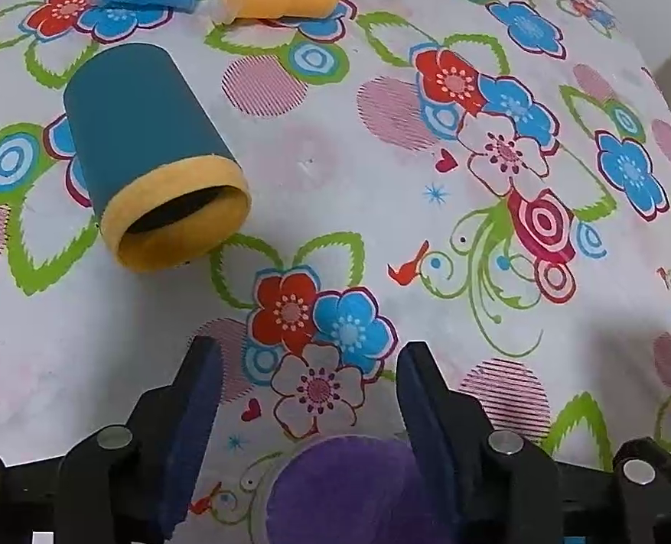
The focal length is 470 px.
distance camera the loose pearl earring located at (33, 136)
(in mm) not in this picture
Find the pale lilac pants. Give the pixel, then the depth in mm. not visible
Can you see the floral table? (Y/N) Y
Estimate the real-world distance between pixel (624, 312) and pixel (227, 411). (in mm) 238 mm
